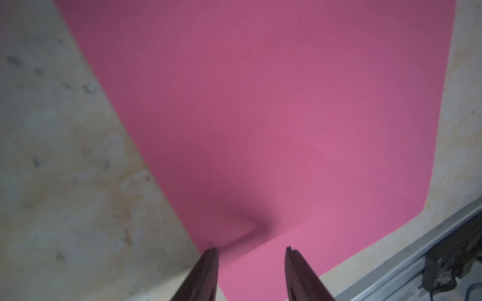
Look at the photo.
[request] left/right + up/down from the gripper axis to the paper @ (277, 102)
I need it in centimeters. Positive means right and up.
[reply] [+1.5, +7.3]
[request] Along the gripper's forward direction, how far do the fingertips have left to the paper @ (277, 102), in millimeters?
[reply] 20
